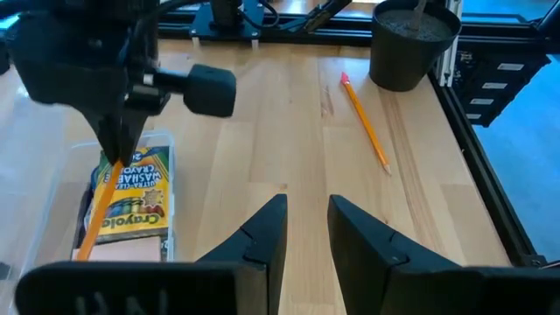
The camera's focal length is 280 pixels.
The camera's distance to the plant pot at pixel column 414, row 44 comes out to 36.7 centimeters.
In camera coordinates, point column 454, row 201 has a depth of 33.3 centimeters.
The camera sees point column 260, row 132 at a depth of 39.1 centimeters.
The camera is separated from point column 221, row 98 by 22.6 centimeters.
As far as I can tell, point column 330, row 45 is 52.4 centimeters from the camera.
